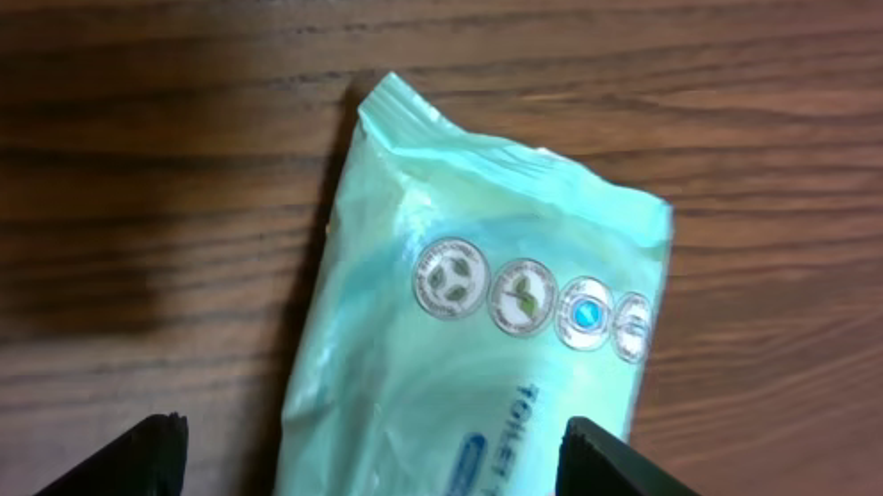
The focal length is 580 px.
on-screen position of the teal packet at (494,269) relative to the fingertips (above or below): Above.
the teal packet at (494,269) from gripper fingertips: 1.6 inches.
